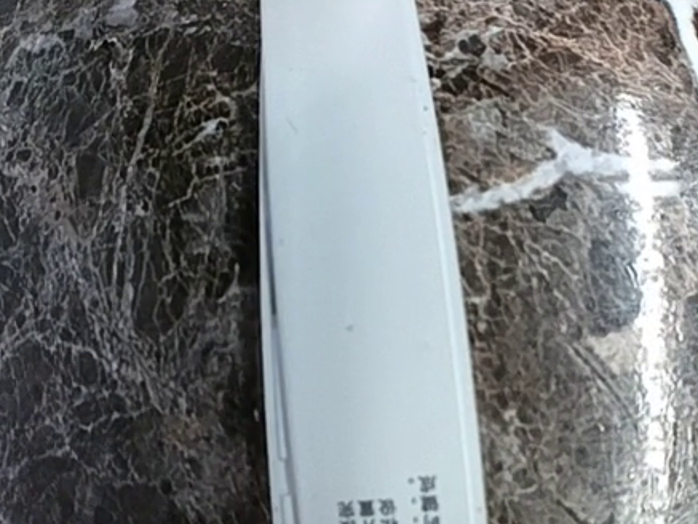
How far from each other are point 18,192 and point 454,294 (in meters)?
0.118

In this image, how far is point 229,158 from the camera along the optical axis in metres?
0.119

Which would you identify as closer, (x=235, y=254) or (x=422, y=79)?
(x=422, y=79)

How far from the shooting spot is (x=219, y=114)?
0.121 metres

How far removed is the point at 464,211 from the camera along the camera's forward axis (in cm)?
10.9

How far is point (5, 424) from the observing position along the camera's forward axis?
11.9 centimetres

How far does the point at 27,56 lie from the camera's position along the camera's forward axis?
0.450ft

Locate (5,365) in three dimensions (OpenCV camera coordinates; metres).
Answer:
(-0.089, 0.025, 0.121)

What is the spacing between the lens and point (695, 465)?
92 mm

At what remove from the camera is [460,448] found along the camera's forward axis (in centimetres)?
7.4

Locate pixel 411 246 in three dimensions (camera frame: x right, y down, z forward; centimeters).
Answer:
(0.9, -0.2, 8.1)

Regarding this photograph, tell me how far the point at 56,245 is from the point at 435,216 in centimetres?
9.6

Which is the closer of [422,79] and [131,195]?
[422,79]

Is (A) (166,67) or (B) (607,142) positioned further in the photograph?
(A) (166,67)

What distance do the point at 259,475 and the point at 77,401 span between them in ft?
0.158

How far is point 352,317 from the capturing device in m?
0.080

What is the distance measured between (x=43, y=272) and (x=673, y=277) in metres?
0.145

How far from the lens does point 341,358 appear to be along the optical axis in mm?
79

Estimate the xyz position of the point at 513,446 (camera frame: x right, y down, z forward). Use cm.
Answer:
(3.2, 3.6, 9.9)

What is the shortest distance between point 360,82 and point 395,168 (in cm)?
1.7

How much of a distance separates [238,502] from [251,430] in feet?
0.053
